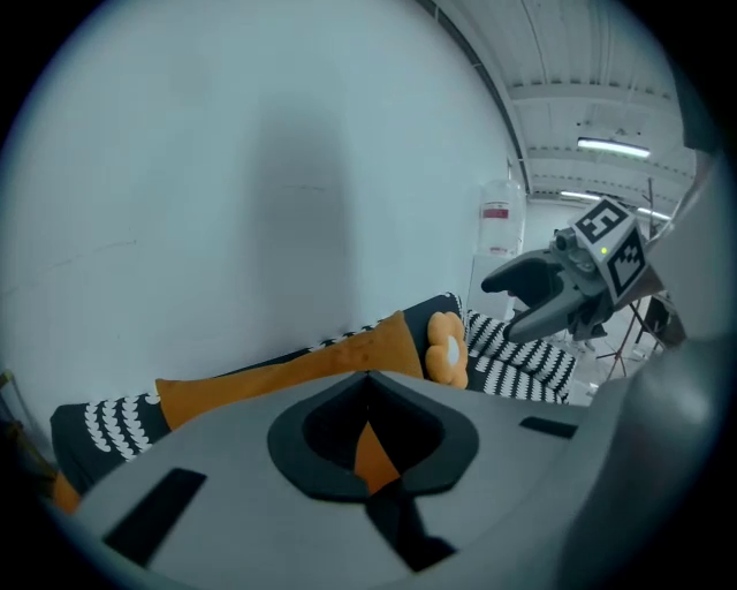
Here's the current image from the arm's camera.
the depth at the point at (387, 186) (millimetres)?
484 millimetres.

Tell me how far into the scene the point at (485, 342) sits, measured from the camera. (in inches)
29.6 inches.

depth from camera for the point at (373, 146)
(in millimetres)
422 millimetres.

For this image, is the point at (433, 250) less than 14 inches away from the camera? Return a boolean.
False

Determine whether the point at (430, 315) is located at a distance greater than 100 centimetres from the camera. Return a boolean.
False

